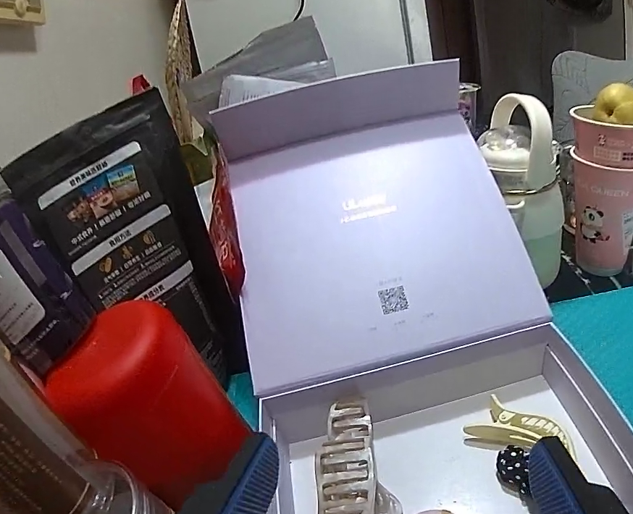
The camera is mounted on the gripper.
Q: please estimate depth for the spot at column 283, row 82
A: 50.5 cm.
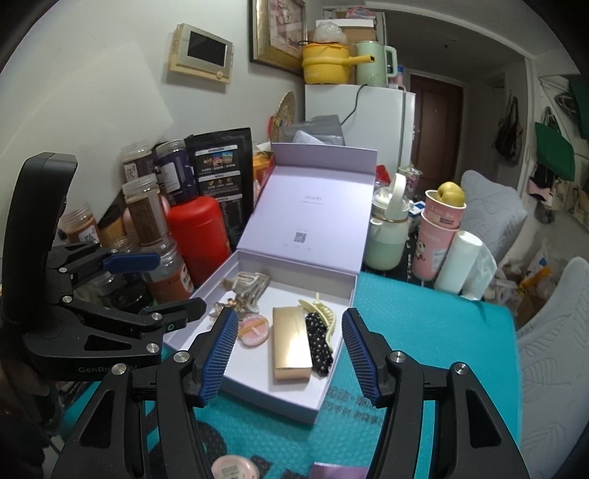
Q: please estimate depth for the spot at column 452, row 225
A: 33.2 cm.
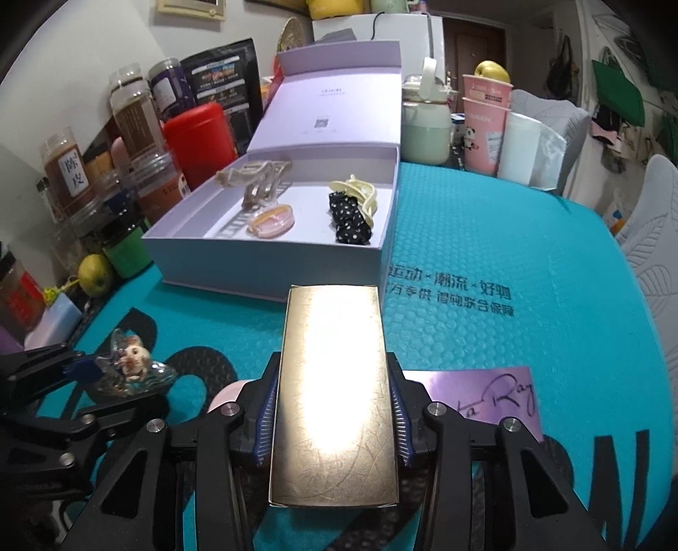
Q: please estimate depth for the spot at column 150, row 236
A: 20.7 cm.
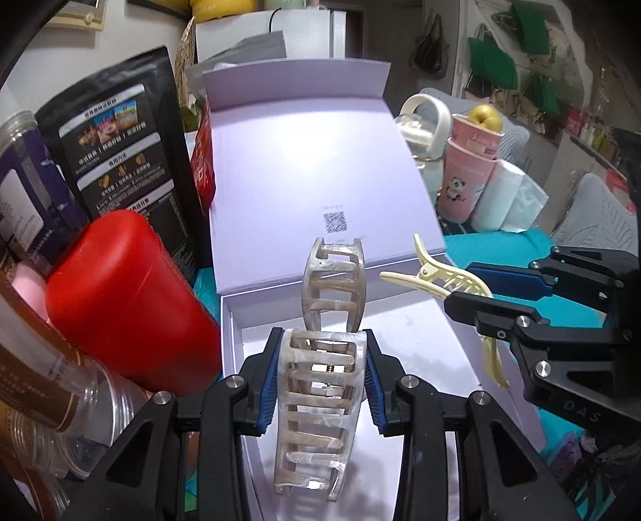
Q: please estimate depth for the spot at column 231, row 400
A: 6.9 cm.
